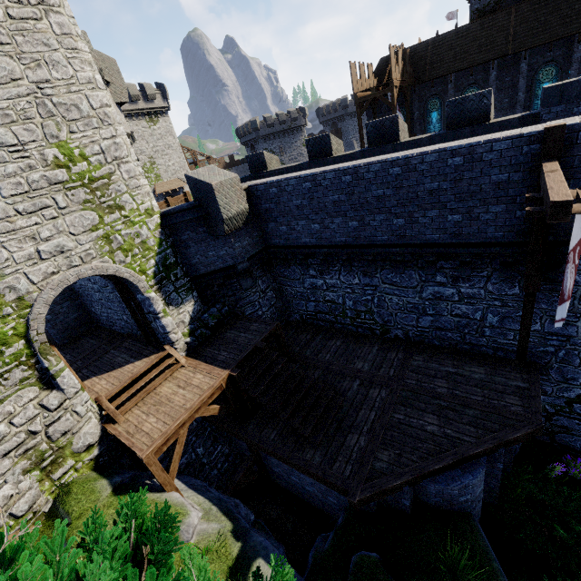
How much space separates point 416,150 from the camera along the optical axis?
8.30 metres

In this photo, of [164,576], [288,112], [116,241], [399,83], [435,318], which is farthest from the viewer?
[288,112]

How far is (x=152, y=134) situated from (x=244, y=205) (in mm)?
40483

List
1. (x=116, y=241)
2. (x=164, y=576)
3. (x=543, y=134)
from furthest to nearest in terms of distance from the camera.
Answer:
(x=116, y=241)
(x=543, y=134)
(x=164, y=576)

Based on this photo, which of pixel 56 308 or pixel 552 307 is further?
pixel 56 308

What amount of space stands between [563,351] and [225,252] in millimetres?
11549

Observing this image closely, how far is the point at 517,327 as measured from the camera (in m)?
9.13

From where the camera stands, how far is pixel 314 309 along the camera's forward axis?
13.7 metres

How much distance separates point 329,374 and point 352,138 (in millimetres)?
63297

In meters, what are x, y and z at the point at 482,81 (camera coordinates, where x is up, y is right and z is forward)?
(17.73, 16.27, 24.61)

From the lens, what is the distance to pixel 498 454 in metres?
7.75

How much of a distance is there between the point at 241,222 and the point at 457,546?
11.2 meters

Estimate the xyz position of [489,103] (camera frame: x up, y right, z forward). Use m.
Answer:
(6.22, 6.65, 9.69)

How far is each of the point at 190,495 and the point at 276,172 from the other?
1411 centimetres

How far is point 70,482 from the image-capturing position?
7586 mm

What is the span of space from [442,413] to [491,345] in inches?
125

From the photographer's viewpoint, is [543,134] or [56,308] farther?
[56,308]

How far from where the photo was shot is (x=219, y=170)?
416 inches

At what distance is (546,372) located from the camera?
9.38 metres

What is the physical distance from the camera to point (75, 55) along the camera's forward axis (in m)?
7.84

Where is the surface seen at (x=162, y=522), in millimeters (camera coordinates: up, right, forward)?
(-2199, -1218, 2754)

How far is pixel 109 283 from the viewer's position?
11562mm

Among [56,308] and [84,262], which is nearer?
[84,262]
